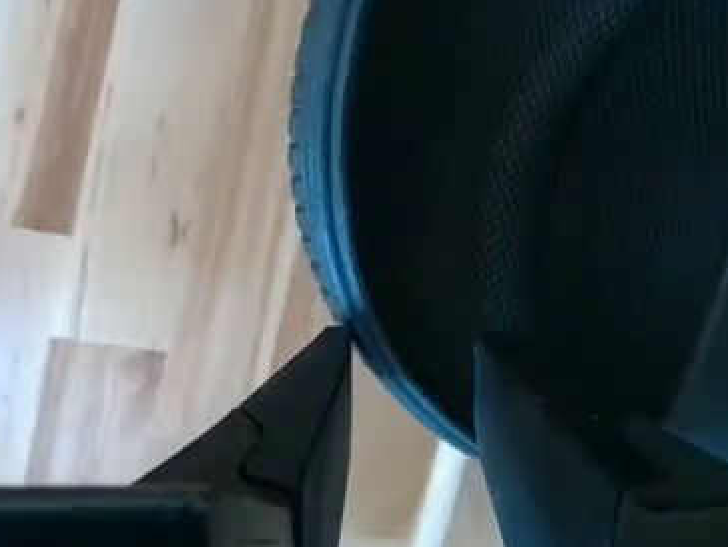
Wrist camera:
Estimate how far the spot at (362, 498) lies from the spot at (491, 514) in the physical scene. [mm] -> Roughly 72 mm.
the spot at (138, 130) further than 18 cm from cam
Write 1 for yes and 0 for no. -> 1
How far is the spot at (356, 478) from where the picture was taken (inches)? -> Roughly 11.9 in.
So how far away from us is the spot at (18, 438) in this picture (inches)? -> Roughly 10.0 in.
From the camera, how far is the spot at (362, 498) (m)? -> Roughly 0.306 m.
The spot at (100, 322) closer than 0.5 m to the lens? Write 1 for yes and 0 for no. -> 1
